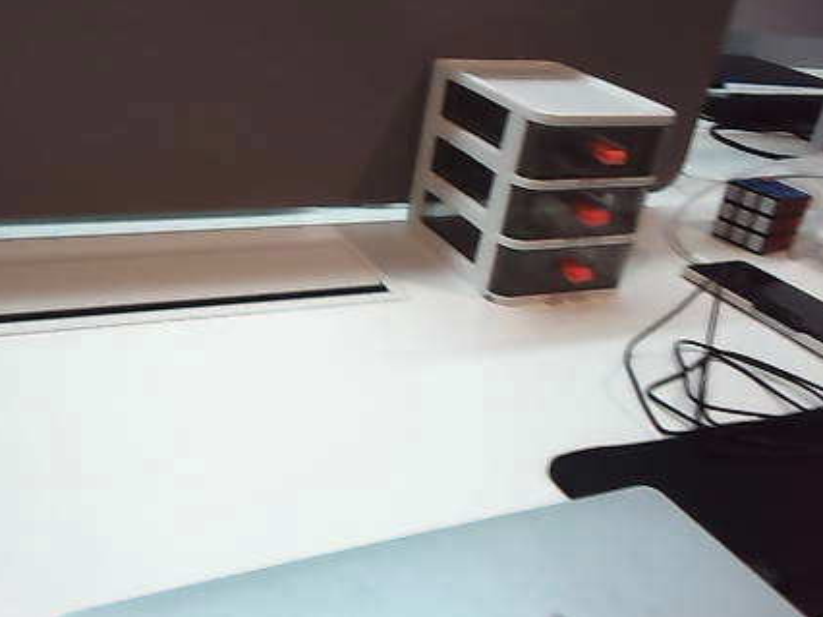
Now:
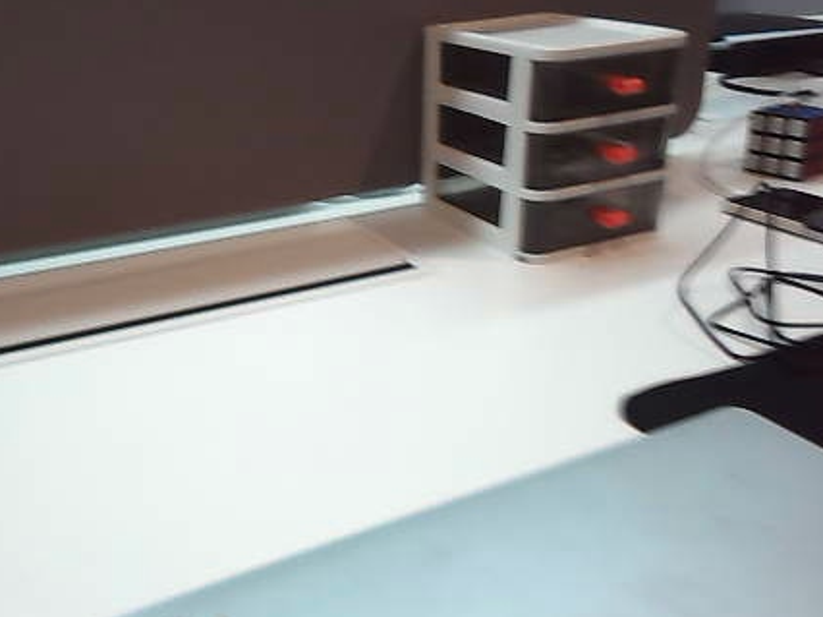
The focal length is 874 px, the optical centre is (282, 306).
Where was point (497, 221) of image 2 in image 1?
[472, 257]
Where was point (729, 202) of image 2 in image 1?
[689, 268]
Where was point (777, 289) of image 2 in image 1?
[713, 367]
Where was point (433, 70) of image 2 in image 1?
[436, 102]
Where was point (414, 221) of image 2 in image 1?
[395, 239]
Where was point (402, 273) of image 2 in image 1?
[376, 295]
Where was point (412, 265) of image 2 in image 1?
[386, 289]
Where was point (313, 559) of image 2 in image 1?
[254, 580]
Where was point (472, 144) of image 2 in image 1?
[460, 179]
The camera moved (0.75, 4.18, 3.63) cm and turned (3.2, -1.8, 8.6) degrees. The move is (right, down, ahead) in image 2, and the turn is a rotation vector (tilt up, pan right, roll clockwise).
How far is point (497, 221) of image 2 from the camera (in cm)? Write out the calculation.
Same point in image 1: (472, 257)
Lens distortion: small
Corrected for the turn = (472, 257) rotated by (-3.2, 1.8, -8.6) degrees = (494, 275)
Shift in y = 275 - 221 = 54 px
Pixels from centre = 275 - 306 = -31 px
Depth = (focal length · move down - pixels from centre · move ahead) / shift = (874 · 4.18 - (-31) · 3.63) / 54 = (3653.32 - (-112.53)) / 54 = 3765.85 / 54 = 69.7 cm
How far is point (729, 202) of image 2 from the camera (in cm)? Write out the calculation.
Same point in image 1: (689, 268)
Lens distortion: small
Corrected for the turn = (689, 268) rotated by (-3.2, 1.8, -8.6) degrees = (715, 253)
Shift in y = 253 - 202 = 51 px
Pixels from centre = 253 - 306 = -53 px
Depth = (focal length · move down - pixels from centre · move ahead) / shift = (874 · 4.18 - (-53) · 3.63) / 51 = (3653.32 - (-192.39)) / 51 = 3845.71 / 51 = 75.4 cm
